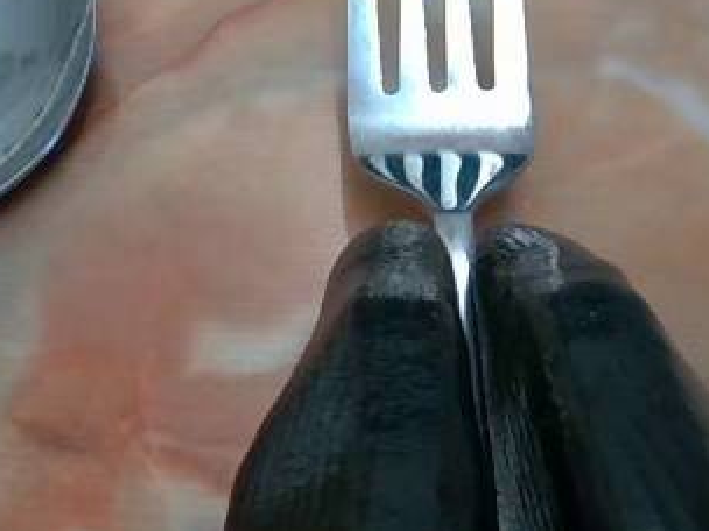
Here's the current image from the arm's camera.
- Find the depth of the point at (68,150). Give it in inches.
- 4.9 in
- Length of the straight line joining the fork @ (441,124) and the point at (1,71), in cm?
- 6.4 cm
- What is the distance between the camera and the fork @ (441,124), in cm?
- 12.5 cm
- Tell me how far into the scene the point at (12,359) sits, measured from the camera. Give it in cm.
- 10.6 cm
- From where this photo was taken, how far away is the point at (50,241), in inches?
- 4.6 in
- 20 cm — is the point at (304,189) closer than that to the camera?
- yep
